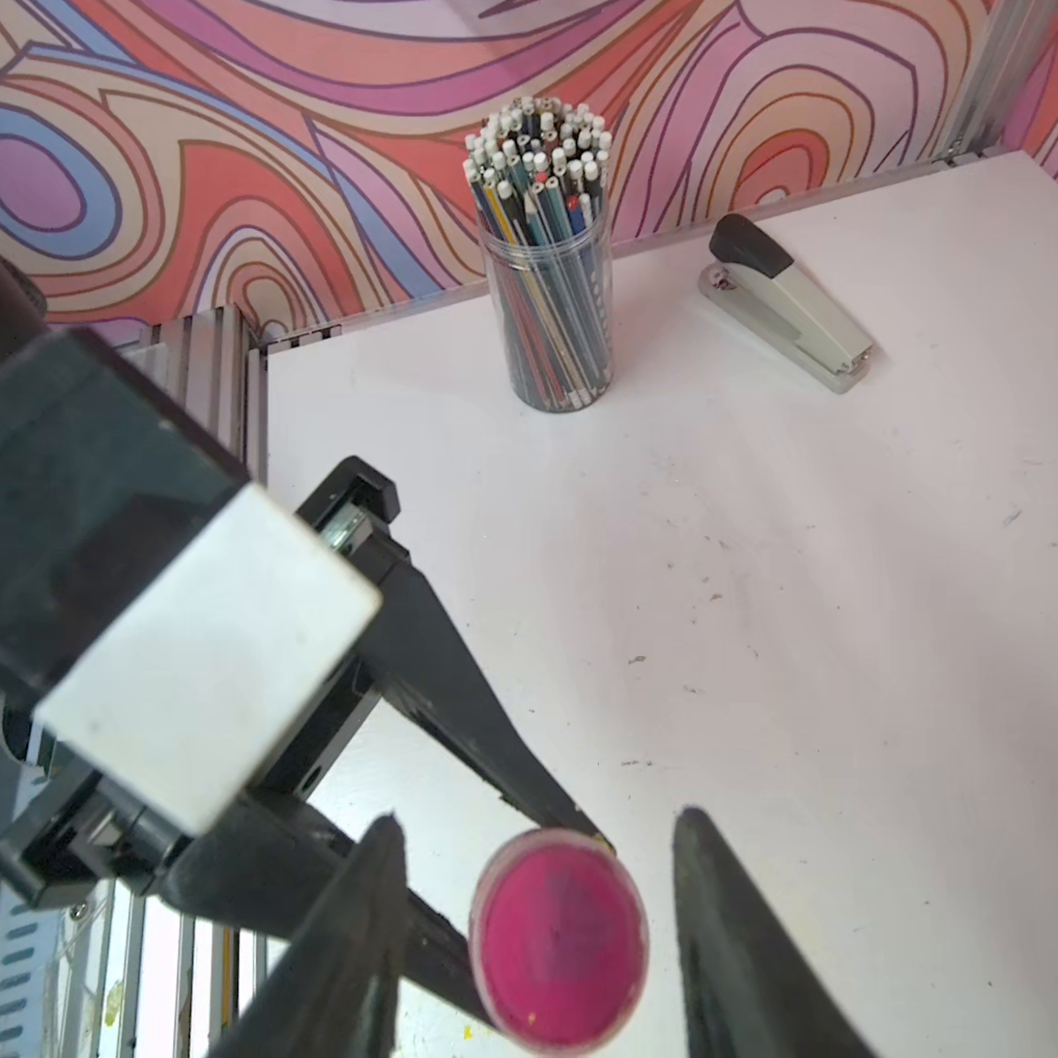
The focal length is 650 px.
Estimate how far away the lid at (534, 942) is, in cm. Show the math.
Physical span ≈ 3.2 cm
Edge pixels: (469, 942), (648, 942)
Span in the image = 648 − 469 = 179 px
Depth = focal length × physical span ÷ span in the image = 650 × 3.2 ÷ 179 = 11.6 cm
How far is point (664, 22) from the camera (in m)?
0.510
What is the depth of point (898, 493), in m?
0.439
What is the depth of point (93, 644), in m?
0.065
